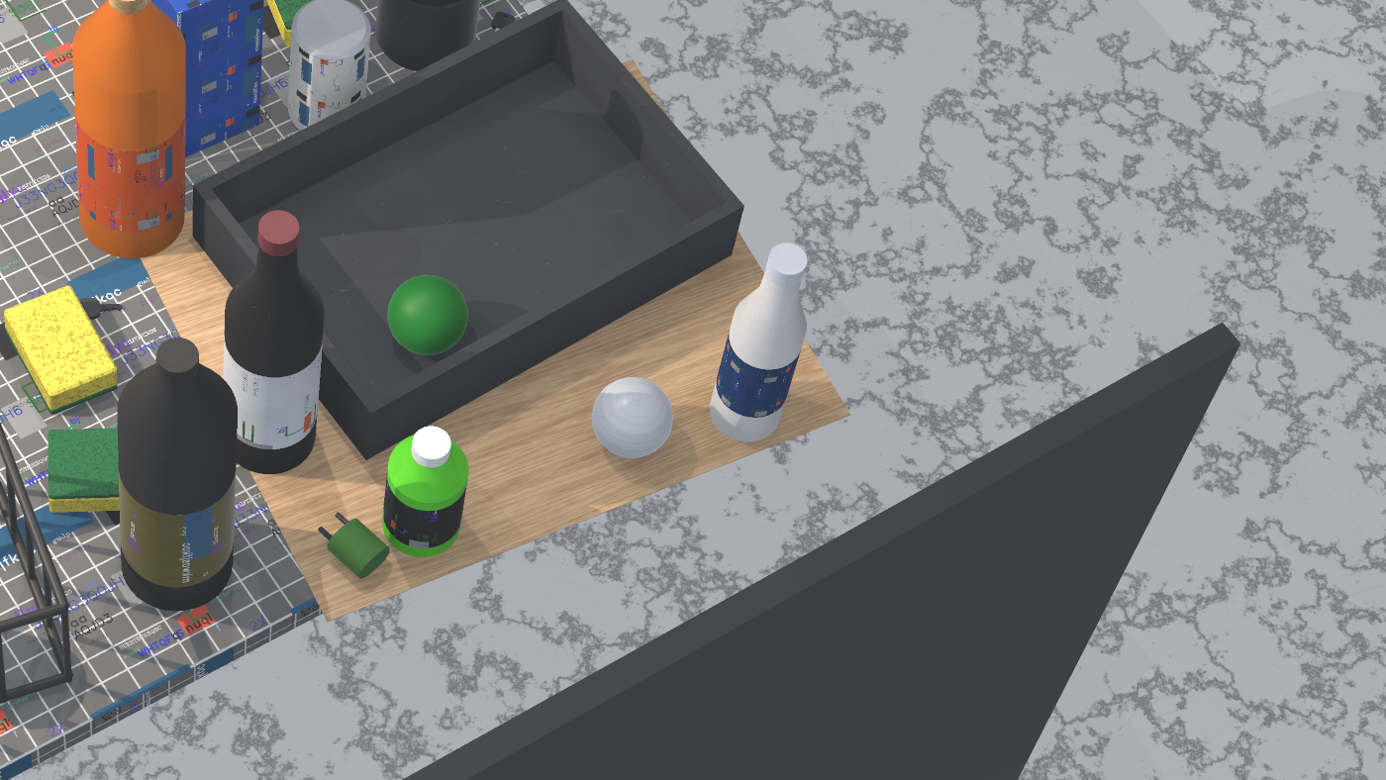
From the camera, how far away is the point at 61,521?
8.661 ft

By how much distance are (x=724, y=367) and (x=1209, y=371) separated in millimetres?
554

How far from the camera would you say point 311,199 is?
111.33 inches

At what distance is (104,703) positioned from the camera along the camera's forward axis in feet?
8.406

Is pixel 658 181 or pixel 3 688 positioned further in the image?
pixel 658 181

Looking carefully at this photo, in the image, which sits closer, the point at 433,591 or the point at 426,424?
the point at 426,424

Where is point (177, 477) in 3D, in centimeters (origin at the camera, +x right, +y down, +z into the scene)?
(-37.9, 6.4, 243.4)

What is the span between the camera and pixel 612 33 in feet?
12.692

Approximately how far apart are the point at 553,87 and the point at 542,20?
0.249ft

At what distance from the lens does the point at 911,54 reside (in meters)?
3.911

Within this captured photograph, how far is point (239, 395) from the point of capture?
2597 mm

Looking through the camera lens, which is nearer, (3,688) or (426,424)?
(3,688)

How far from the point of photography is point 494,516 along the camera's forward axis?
2.693m

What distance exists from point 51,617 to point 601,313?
1.733ft

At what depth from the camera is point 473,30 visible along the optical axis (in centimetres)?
291.1

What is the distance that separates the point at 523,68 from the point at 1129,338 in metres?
1.068

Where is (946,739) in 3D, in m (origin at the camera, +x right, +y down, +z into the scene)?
(0.199, 0.275, 2.599)

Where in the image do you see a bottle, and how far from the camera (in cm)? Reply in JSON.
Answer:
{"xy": [425, 493], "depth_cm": 258.7}

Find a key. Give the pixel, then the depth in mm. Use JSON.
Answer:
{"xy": [96, 307], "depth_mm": 2744}
